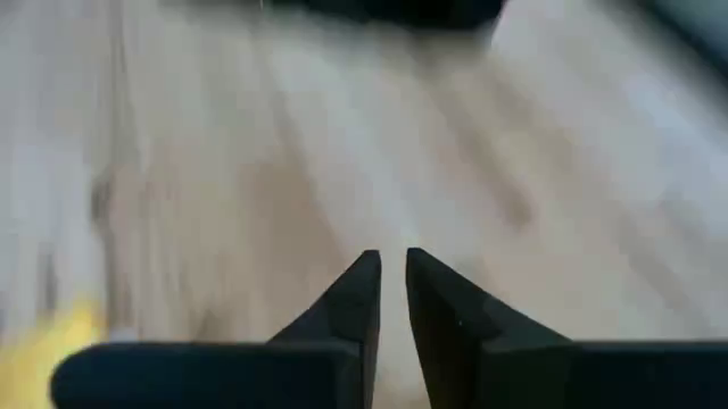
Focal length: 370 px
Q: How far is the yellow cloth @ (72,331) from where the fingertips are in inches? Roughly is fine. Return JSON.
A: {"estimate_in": 8}
